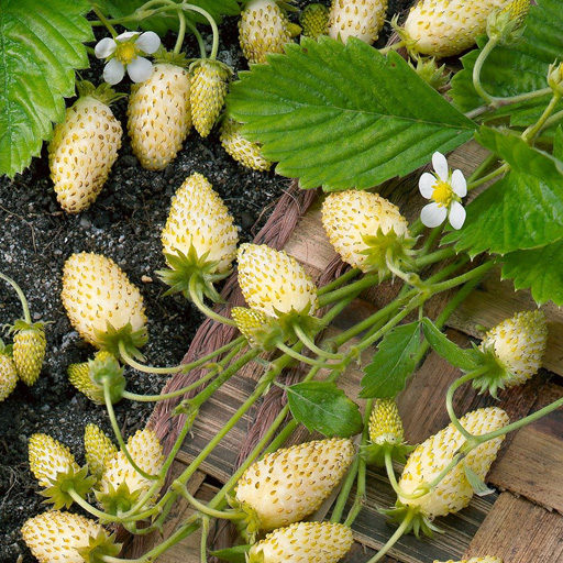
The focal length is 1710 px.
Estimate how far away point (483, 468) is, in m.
0.323
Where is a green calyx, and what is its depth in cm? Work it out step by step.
Pixel: (189, 272)
Edges: (157, 271), (223, 278)
Size in pixels = √((223 − 157)² + (278 − 271)²) = 66 px
Physical size ≈ 1.3 cm
Distance = focal length × physical size ÷ size in pixels = 1710 × 1.3 ÷ 66 = 33.7 cm
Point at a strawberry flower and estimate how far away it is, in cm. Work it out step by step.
Pixel: (443, 194)
Edges: (440, 153), (444, 220)
Size in pixels = √((444 − 440)² + (220 − 153)²) = 67 px
Physical size ≈ 1.3 cm
Distance = focal length × physical size ÷ size in pixels = 1710 × 1.3 ÷ 67 = 33.2 cm
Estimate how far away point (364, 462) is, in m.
0.326
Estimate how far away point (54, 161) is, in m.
0.341
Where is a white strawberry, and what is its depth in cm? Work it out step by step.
Pixel: (84, 147)
Edges: (69, 212), (100, 86)
Size in pixels = √((100 − 69)² + (212 − 86)²) = 130 px
Physical size ≈ 2.6 cm
Distance = focal length × physical size ÷ size in pixels = 1710 × 2.6 ÷ 130 = 34.2 cm
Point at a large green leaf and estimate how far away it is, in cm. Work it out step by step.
Pixel: (344, 113)
Edges: (228, 98), (472, 133)
Size in pixels = √((472 − 228)² + (133 − 98)²) = 246 px
Physical size ≈ 4.8 cm
Distance = focal length × physical size ÷ size in pixels = 1710 × 4.8 ÷ 246 = 33.4 cm
